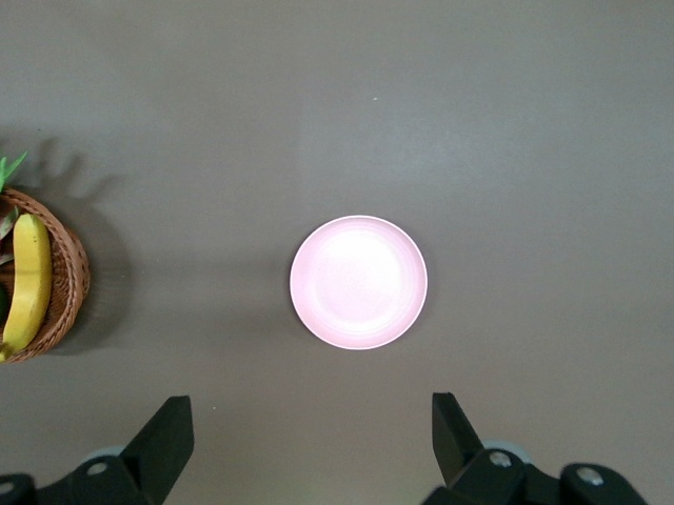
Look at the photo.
does the surface at column 507, row 235 exceed 0.3 metres in distance from the camera
[A] Yes
[B] No
-> [A]
How far from the camera would you say the surface at column 393, row 351 is?
[A] 0.622 metres
[B] 3.412 metres
[C] 1.097 metres
[D] 1.934 metres
-> [A]
What's the camera's distance to the surface at column 610, row 125?
[A] 1.727 metres
[B] 0.576 metres
[C] 0.997 metres
[D] 0.332 metres
-> [B]
What distance is the surface at column 404, row 358 from the camera at?
[A] 0.410 metres
[B] 0.623 metres
-> [B]
does the surface at column 116, row 66 sit further than 1 metre away from the lens
[A] No
[B] Yes
-> [A]
From this vantage point, how far off is the surface at column 533, row 196?
[A] 0.589 metres
[B] 1.058 metres
-> [A]
Could you estimate how far the surface at column 26, row 322 is from the camera?
[A] 0.793 metres
[B] 0.544 metres
[C] 0.373 metres
-> [B]
